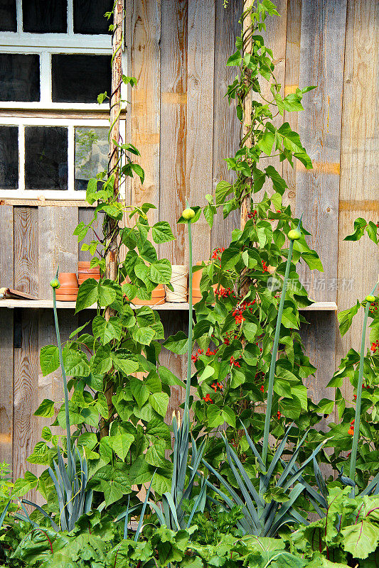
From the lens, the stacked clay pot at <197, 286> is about 2.91 metres away.
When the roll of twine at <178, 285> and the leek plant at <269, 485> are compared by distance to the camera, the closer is the leek plant.
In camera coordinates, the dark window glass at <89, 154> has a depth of 3.12 metres.
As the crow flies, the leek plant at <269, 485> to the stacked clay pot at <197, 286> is 0.92 metres.
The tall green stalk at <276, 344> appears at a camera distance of 2.18 metres.
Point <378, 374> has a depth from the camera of 2.44 metres.
